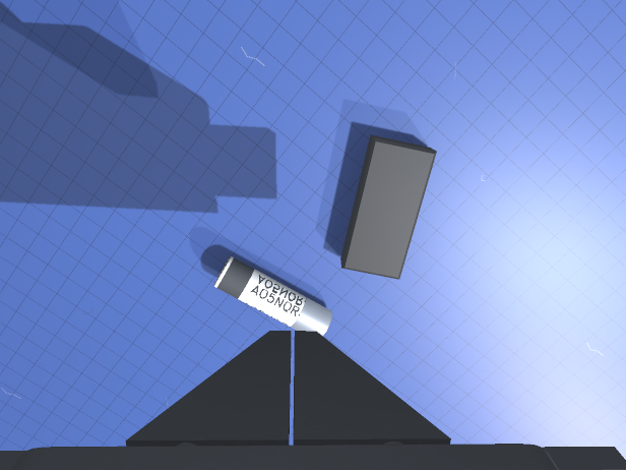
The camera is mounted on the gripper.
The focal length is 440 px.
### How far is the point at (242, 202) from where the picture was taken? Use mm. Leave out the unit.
183

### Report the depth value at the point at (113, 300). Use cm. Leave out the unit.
19.8

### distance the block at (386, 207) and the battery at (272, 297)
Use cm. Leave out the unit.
5.9

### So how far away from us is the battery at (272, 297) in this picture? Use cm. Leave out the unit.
18.2

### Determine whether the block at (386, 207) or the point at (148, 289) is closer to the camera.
block at (386, 207)

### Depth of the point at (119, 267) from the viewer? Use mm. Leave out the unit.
193

